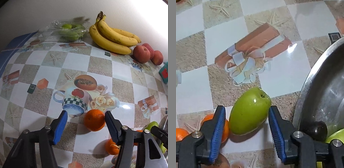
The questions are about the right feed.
Width of the green apple located at (250, 114) please.
Options: 0.010 m | 0.015 m | 0.036 m | 0.023 m
0.036 m
Which one is closer to the lens, the table located at (224, 29) or the green apple located at (250, 114), in this image?
Options: the table | the green apple
the green apple
How long would a straight line from the table located at (224, 29) to the green apple located at (250, 114) be?
Options: 0.090 m | 0.130 m
0.130 m
